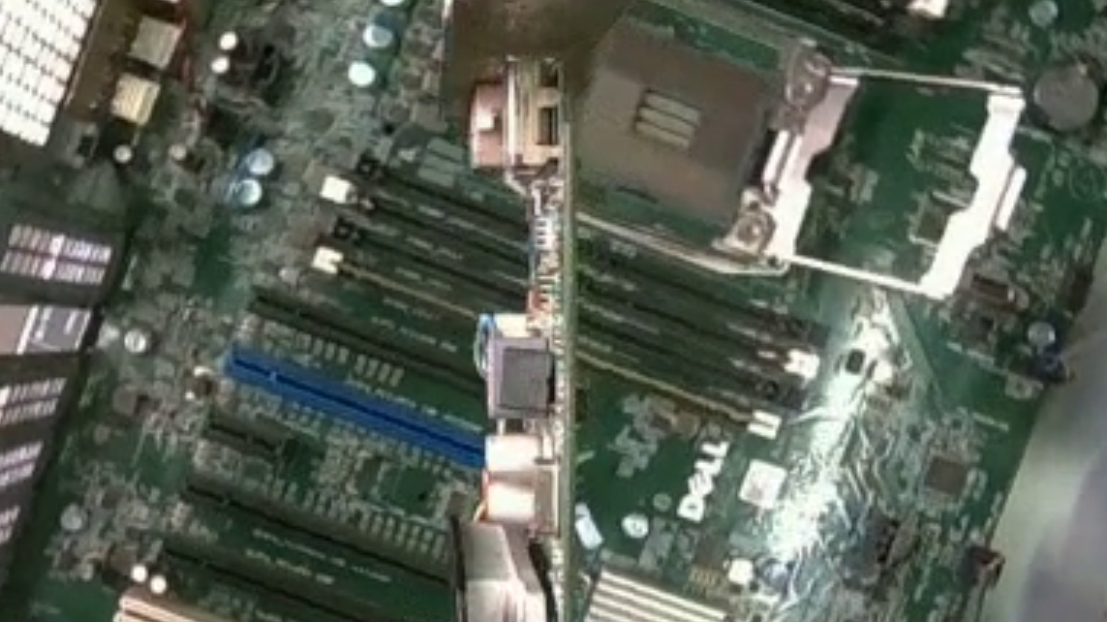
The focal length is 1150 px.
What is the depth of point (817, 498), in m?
0.356
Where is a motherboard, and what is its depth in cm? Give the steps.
Position in the image: (861, 170)
Edge pixels: (119, 179), (1014, 470)
Size in the image = √((1014 − 119)² + (470 − 179)²) = 941 px
Actual size ≈ 29.3 cm
Distance from the camera = focal length × actual size / size in the image = 1150 × 29.3 / 941 = 35.8 cm
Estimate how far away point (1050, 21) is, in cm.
35.3
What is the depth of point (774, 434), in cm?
35.4
